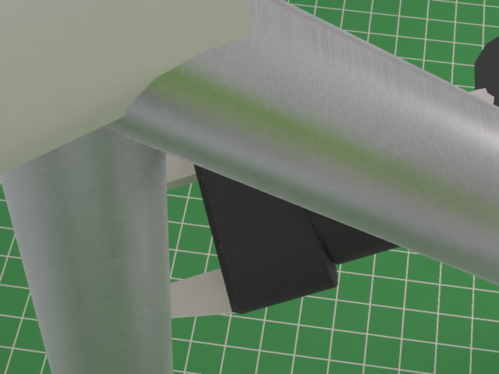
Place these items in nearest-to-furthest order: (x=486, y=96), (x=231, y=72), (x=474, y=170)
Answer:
(x=231, y=72)
(x=474, y=170)
(x=486, y=96)

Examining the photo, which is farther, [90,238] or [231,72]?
[90,238]

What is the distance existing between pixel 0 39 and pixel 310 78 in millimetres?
75

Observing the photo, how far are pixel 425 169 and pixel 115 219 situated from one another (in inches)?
3.26

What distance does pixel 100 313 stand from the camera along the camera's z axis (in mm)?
340

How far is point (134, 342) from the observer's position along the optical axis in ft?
1.196

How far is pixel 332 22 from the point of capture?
1.188 meters

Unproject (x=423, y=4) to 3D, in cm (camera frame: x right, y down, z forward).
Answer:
(18.7, -19.6, 120.4)

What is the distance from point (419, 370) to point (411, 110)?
700 millimetres

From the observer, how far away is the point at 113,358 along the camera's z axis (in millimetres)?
369

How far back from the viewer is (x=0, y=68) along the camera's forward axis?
0.224 meters

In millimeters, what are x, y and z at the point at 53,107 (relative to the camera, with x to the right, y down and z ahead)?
(-41, -17, 235)

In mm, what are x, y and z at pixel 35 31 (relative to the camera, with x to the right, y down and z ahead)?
(-43, -31, 226)

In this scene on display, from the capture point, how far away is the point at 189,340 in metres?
0.963

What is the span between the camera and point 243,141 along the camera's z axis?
26.2cm

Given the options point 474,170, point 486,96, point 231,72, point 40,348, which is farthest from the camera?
point 40,348

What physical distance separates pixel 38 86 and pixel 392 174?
93 millimetres

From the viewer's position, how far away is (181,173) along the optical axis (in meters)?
0.545

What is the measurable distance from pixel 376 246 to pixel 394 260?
0.501m

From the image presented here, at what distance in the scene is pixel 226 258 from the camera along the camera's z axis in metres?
0.516

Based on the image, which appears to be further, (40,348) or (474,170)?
(40,348)

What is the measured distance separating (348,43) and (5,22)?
3.51 inches
